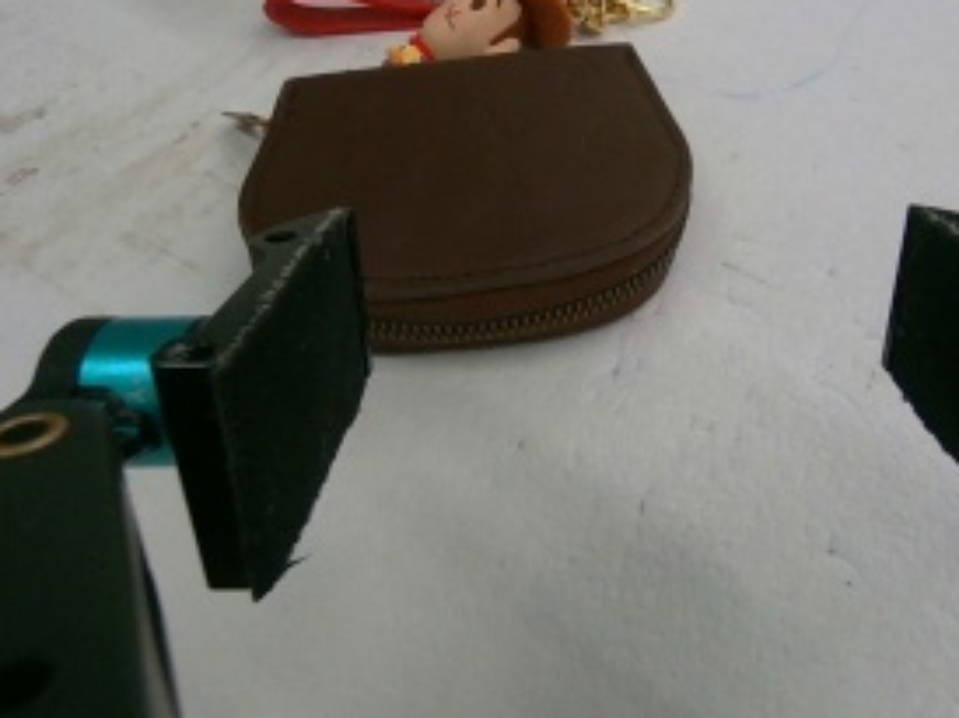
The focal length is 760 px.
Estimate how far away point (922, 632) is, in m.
0.137
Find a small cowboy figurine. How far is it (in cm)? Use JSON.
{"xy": [509, 15], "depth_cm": 23.5}
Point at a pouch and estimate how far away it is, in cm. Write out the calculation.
Location: (502, 162)
Edges: (243, 228), (692, 177)
Span in pixels = √((692 − 243)² + (228 − 177)²) = 452 px
Physical span ≈ 10.0 cm
Depth = focal length × physical span ÷ span in pixels = 760 × 10.0 ÷ 452 = 16.8 cm
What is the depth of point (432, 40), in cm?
23.6
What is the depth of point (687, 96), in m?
0.239
